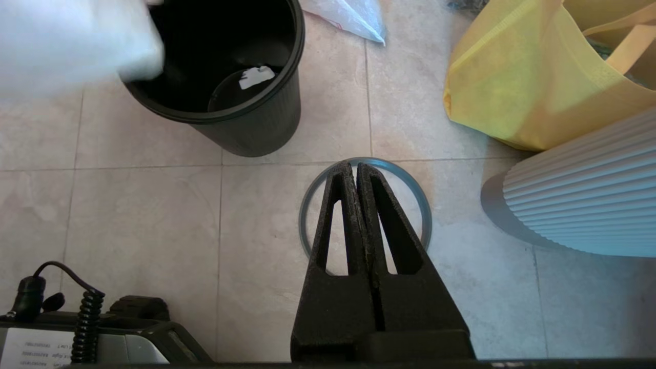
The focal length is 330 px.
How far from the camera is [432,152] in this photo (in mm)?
663

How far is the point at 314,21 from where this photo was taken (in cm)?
71.5

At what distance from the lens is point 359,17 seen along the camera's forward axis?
653 millimetres

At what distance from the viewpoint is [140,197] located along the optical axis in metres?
0.657

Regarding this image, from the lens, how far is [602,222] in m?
0.392

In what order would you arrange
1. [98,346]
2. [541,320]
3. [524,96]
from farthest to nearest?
[541,320] > [524,96] > [98,346]

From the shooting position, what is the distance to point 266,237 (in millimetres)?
643

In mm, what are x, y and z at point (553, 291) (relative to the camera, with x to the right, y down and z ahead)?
(438, 206, 623)

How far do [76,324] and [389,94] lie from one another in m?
0.629

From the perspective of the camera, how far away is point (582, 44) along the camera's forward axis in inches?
13.84

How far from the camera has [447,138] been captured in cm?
66.6

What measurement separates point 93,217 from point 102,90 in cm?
27.7

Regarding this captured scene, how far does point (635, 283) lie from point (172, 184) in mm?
946

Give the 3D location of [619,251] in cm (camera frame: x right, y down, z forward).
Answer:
(40.4, 9.1, 44.1)

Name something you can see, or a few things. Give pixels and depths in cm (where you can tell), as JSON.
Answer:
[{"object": "bin", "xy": [256, 123], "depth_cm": 46.7}, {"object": "rim ring", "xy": [427, 205]}]

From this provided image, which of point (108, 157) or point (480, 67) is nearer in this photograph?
point (480, 67)

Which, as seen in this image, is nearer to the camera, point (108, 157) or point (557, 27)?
point (557, 27)

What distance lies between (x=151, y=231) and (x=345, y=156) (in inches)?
16.42
